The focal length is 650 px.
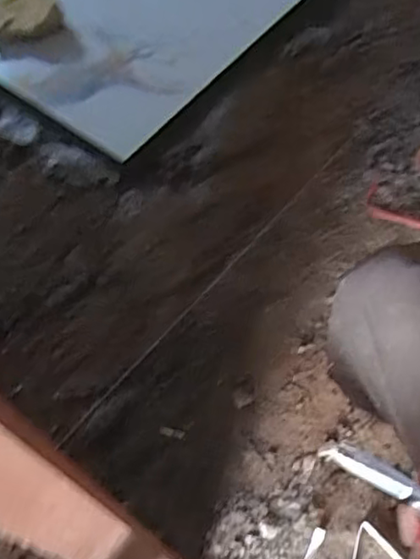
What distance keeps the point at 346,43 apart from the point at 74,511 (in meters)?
1.024

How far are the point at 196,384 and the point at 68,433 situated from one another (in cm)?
18.7

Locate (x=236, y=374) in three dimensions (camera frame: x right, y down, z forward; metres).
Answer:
(0.040, 0.139, 0.913)

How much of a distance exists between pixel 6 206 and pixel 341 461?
2.679 feet

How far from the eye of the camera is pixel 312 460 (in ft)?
2.770

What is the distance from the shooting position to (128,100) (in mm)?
1119

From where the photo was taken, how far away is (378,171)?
106.2 centimetres

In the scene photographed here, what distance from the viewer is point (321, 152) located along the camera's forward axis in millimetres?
1085

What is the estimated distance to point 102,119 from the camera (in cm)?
109.1

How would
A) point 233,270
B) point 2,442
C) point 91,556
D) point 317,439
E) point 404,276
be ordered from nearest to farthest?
point 2,442
point 91,556
point 404,276
point 317,439
point 233,270

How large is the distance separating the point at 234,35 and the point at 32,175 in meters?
0.443

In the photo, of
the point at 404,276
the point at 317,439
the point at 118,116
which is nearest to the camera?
the point at 404,276

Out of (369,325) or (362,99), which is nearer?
(369,325)

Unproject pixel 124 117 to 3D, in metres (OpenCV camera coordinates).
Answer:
(-0.131, -0.249, 1.106)

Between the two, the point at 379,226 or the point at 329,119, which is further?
the point at 329,119

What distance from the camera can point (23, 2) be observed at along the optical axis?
3.856 ft

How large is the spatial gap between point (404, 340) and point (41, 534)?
34.4 centimetres

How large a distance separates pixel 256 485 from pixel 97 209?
1.589 feet

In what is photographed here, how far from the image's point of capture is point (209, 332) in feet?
3.112

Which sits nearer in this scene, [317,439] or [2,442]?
[2,442]

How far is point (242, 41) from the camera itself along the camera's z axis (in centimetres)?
123.0

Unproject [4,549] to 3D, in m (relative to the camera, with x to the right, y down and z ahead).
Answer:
(-0.112, 0.149, 0.345)

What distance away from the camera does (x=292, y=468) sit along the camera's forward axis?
842 millimetres
